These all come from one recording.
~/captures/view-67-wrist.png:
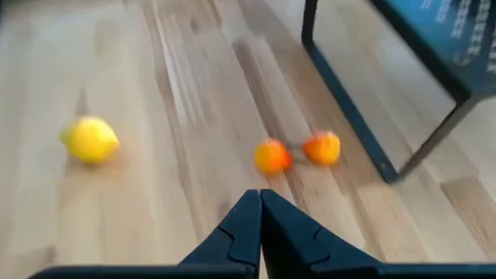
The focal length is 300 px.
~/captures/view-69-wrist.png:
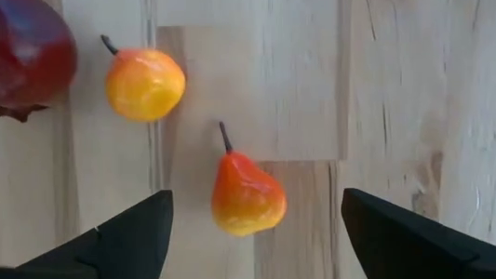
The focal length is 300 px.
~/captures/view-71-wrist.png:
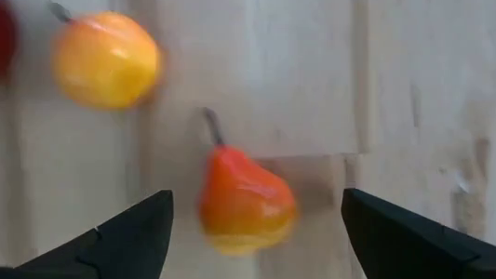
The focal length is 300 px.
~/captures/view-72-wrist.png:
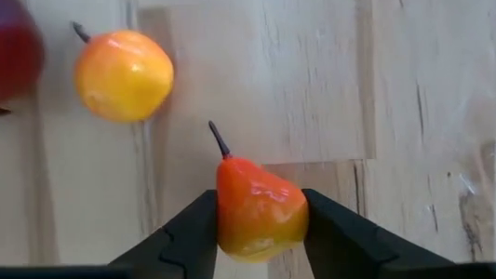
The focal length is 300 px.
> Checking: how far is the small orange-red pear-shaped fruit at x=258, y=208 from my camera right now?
0.088 m.
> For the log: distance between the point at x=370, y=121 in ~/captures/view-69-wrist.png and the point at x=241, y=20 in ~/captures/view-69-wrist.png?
0.075 m.
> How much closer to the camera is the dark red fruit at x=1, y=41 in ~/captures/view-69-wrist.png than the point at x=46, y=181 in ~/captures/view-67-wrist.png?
0.198 m.
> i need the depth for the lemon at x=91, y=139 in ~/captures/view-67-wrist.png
0.281 m.
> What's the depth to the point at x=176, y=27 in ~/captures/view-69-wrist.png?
0.138 m.
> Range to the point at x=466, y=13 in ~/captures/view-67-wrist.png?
0.205 m.
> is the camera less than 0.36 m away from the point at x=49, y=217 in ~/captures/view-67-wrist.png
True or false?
True.
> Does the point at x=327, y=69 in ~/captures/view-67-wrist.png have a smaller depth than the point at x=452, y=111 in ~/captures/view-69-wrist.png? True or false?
False.
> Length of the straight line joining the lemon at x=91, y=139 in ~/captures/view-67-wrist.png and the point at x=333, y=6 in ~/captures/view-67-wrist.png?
0.359 m.
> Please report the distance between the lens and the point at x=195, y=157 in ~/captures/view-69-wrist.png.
0.143 m.
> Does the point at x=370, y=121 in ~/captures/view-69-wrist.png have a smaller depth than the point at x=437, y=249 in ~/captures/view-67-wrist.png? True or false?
True.
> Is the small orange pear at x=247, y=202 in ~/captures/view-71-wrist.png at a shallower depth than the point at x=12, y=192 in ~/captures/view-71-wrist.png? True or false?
True.
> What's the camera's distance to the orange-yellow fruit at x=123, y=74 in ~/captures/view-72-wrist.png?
0.091 m.
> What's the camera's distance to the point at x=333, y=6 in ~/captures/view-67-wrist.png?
0.429 m.
